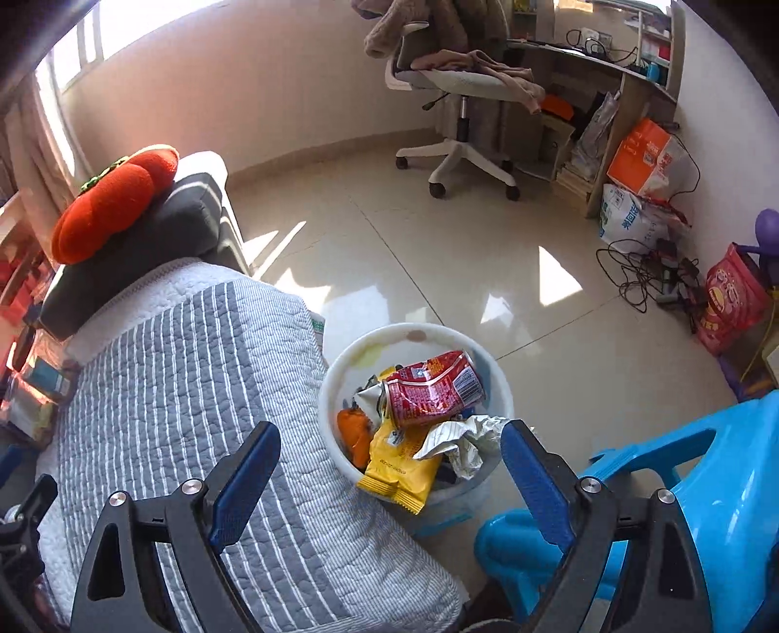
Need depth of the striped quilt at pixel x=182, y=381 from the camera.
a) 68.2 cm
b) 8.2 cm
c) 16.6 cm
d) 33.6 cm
d)
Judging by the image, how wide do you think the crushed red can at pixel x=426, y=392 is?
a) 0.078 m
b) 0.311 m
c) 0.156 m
a)
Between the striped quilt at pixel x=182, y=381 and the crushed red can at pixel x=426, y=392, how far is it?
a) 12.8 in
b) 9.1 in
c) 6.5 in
a)
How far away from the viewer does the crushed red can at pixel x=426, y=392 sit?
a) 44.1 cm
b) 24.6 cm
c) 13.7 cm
b)
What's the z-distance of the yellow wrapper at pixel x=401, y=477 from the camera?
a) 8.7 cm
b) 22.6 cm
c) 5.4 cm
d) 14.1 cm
b)
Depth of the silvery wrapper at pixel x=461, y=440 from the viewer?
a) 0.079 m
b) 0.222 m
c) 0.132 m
b)
